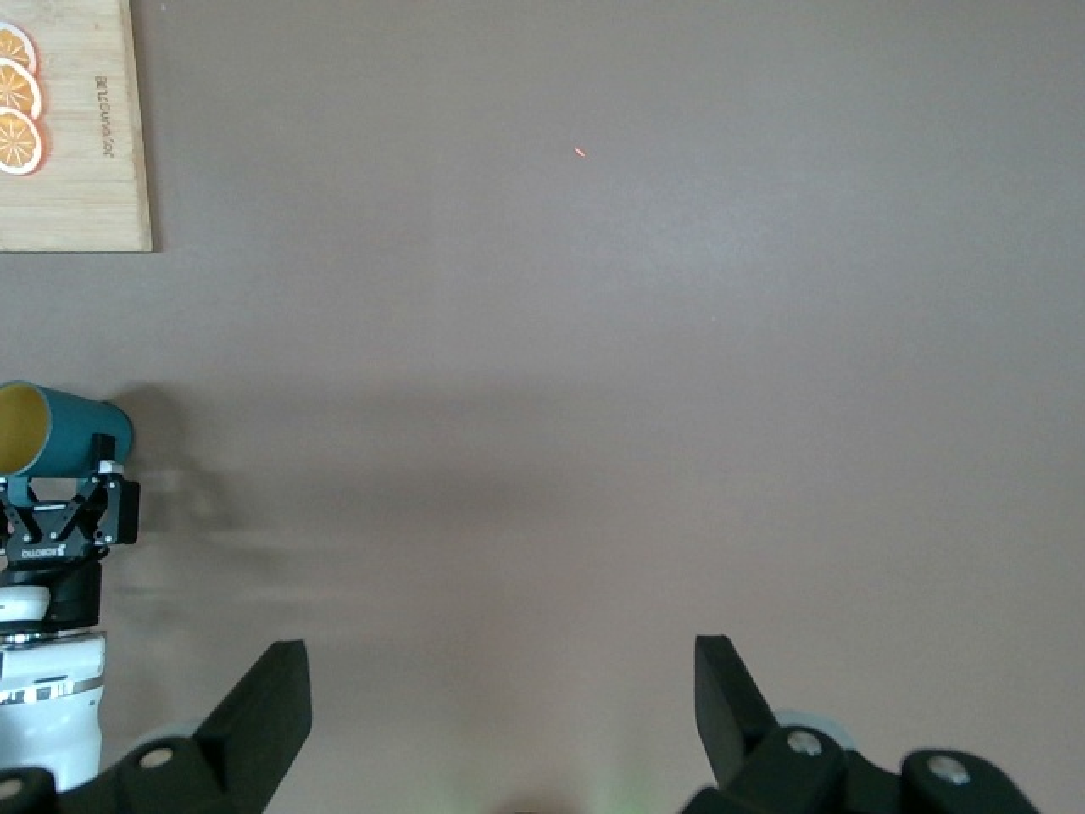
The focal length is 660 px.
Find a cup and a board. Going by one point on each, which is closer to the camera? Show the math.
Cup: at (58, 428), depth ≈ 54.7 cm
Board: at (83, 189), depth ≈ 60.7 cm
Comparison: 54.7 < 60.7
Closer to the camera: cup
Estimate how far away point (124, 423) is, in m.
0.64
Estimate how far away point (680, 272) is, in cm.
60.6
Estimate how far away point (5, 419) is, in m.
0.55
